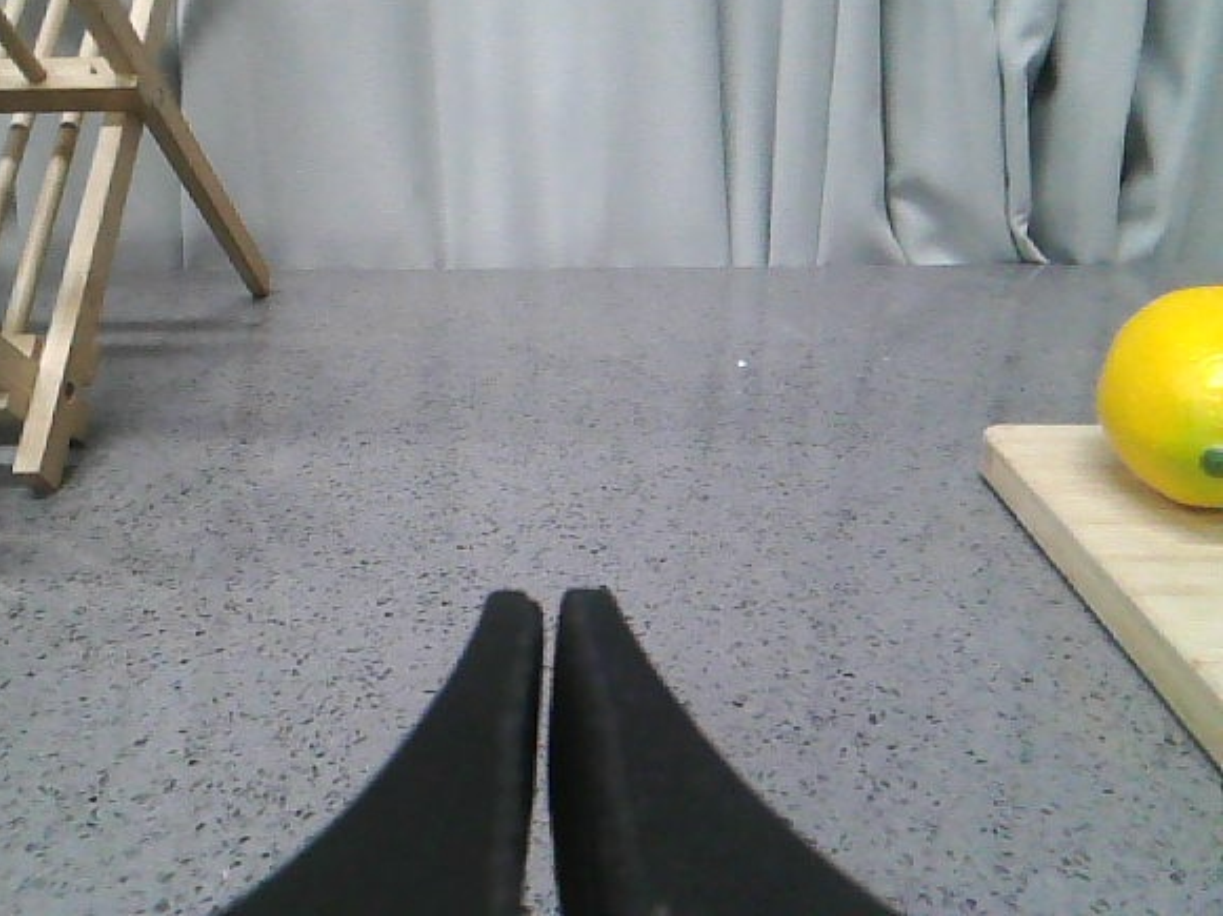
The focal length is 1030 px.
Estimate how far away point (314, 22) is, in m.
0.658
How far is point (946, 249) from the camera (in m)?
0.701
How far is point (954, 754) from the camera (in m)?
0.249
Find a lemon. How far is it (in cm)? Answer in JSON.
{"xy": [1160, 390], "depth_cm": 30.5}
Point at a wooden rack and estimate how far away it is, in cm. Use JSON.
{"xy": [5, 36], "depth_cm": 42.3}
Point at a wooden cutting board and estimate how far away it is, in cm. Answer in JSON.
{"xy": [1141, 556], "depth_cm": 29.7}
